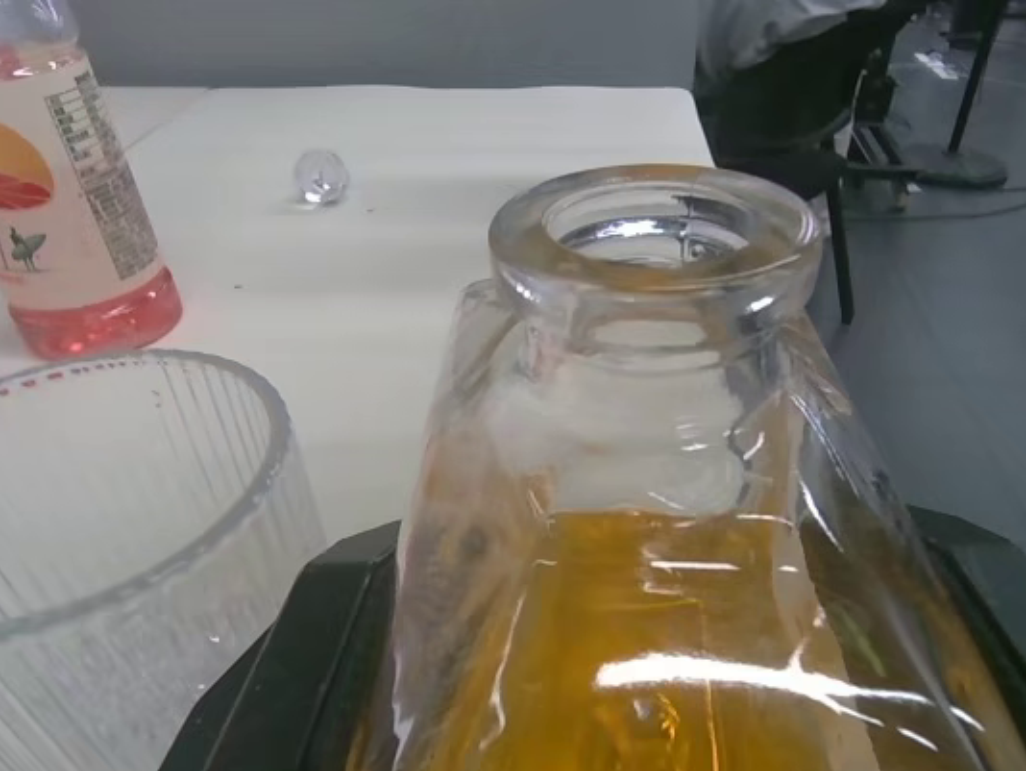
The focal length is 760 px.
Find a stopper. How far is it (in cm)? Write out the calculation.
Location: (316, 179)
Opposite edges: (294, 177), (348, 177)
Size in the image = 348 - 294 = 54 px
Real size: about 3.1 cm
Distance = focal length * real size / size in the image = 760 * 3.1 / 54 = 43.6 cm
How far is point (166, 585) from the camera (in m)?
0.106
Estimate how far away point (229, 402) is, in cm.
15.2
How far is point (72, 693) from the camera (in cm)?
11.3
